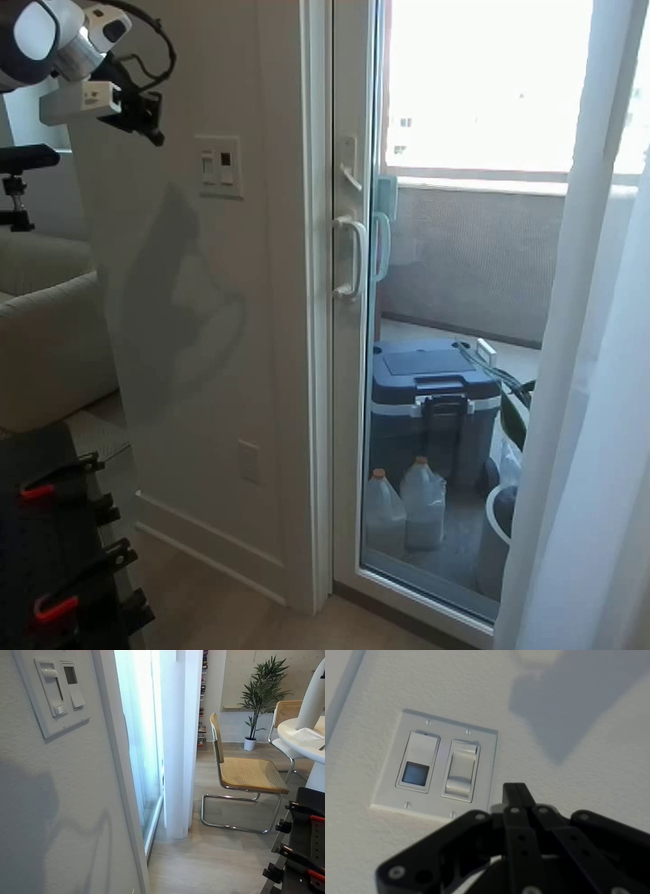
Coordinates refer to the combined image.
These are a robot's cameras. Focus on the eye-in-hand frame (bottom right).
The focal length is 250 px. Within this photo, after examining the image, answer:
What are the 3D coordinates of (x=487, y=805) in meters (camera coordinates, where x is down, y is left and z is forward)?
(0.036, 0.000, 0.264)

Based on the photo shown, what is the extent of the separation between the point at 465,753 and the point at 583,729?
0.553ft

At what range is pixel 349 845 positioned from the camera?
0.709 ft

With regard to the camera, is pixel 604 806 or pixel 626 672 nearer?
pixel 604 806

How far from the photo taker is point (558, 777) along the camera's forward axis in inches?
11.96

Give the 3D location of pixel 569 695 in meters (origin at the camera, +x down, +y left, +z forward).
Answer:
(-0.107, -0.114, 0.358)

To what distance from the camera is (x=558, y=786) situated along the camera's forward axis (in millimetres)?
299

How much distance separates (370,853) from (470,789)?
11.2cm

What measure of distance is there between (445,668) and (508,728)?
112 millimetres

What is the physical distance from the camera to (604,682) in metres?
0.386

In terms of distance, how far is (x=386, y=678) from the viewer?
0.288 meters

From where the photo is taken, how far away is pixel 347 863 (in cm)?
21.1

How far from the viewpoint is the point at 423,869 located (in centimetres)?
8.6

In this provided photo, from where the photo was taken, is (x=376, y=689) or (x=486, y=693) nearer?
(x=376, y=689)

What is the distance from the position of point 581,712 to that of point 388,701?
25.3cm

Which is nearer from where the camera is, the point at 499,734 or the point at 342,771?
the point at 342,771

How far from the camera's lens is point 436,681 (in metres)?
0.306
